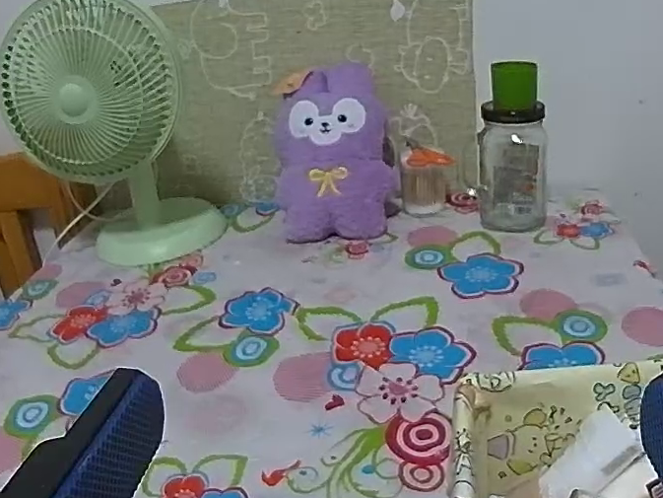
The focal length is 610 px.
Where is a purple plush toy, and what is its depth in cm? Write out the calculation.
Position in the image: (336, 182)
Endpoints: (277, 155), (383, 149)
Apparent size = √((383 − 277)² + (155 − 149)²) = 106 px
Physical size ≈ 12.6 cm
Distance = focal length × physical size / apparent size = 610 × 12.6 / 106 = 72.5 cm
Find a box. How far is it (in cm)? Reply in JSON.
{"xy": [516, 423], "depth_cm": 30.4}
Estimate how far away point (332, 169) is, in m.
0.69
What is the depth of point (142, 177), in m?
0.70
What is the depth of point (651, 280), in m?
0.57
